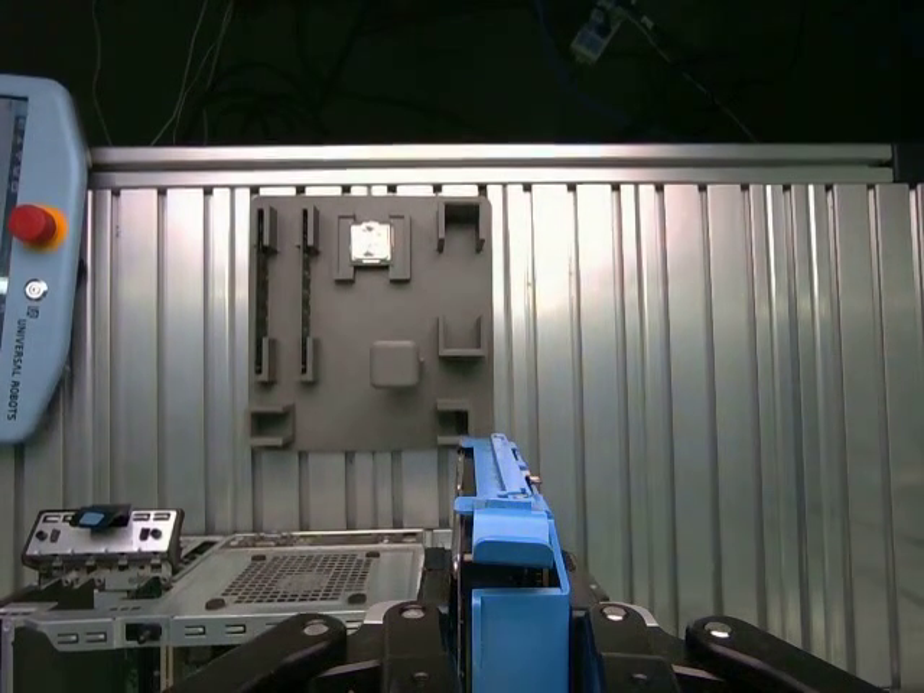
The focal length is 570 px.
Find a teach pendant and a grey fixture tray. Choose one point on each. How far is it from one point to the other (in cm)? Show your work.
Teach pendant: pixel (36, 260), depth ≈ 45.0 cm
Grey fixture tray: pixel (368, 325), depth ≈ 48.7 cm
Gap across the image ≈ 26.5 cm
Depth gap = 48.7 − 45.0 = 3.7 cm
Straight-line distance = √(gap across the image² + depth gap²) = √(26.5² + 3.7²) = 26.8 cm
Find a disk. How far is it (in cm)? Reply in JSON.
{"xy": [501, 555], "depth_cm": 11.8}
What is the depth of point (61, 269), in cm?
45.2
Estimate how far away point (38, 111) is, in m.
0.456
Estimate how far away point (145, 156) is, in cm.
49.2
